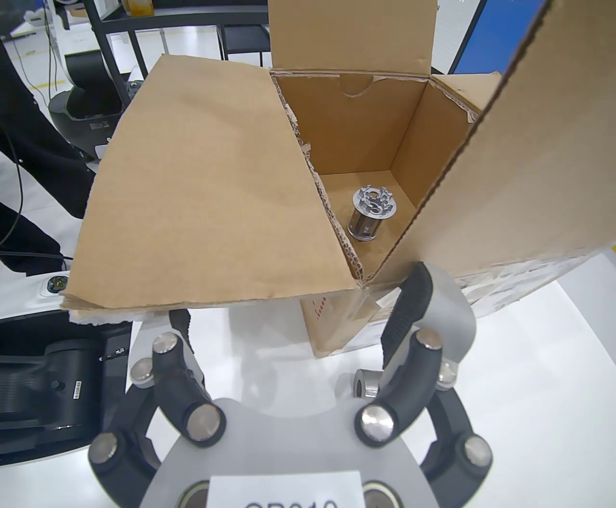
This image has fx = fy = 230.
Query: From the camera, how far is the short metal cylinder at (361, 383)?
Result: 215 mm
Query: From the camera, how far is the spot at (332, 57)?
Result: 267 mm
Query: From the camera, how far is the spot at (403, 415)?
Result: 62 mm
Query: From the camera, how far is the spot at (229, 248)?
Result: 110 mm
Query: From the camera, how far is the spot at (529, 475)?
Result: 196 mm
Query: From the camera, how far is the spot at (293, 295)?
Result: 103 mm
